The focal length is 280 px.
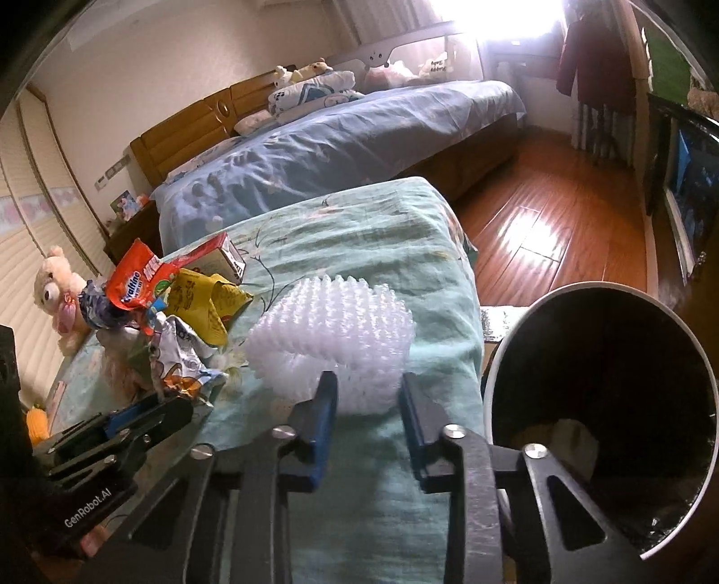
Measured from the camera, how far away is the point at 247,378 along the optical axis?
6.67 inches

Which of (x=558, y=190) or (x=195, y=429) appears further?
(x=558, y=190)

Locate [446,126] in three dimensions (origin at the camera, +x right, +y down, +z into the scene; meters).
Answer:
(0.279, -0.629, 0.778)

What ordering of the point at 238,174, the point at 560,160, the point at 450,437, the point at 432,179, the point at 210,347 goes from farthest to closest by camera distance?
1. the point at 560,160
2. the point at 432,179
3. the point at 238,174
4. the point at 210,347
5. the point at 450,437

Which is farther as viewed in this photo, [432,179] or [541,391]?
[432,179]

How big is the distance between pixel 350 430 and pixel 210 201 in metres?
0.535

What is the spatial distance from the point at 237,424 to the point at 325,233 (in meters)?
0.191

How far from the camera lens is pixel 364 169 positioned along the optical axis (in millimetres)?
648

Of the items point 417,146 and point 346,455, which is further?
point 417,146

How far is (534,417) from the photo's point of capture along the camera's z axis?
0.215 metres

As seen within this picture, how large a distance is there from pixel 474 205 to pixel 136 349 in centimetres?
124.6

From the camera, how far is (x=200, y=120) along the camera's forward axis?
5.437 ft

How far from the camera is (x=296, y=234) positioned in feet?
0.927

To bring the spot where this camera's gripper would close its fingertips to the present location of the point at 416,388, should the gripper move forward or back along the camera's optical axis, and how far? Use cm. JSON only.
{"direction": "back", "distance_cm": 2.5}

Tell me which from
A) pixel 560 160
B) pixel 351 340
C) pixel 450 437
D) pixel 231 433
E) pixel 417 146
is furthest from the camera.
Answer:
pixel 560 160

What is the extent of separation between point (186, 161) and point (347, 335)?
8.342 feet

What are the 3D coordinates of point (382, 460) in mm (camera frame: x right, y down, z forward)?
(8, 71, 115)

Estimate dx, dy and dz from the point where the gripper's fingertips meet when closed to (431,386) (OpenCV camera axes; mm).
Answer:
(32, 2, 2)

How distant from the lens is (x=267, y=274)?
0.249m

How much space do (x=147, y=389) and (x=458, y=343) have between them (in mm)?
259

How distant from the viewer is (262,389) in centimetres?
16.0

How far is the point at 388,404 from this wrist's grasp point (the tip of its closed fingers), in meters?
0.015

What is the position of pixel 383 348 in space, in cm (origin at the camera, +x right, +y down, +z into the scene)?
(0.7, 1.5, 10.6)

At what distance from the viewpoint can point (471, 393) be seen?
12.6 cm

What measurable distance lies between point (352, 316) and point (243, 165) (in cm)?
58.0

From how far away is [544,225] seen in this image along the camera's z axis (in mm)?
913

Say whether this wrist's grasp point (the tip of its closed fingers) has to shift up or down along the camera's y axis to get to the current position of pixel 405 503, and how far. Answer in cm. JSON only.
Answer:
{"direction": "down", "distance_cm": 4.8}
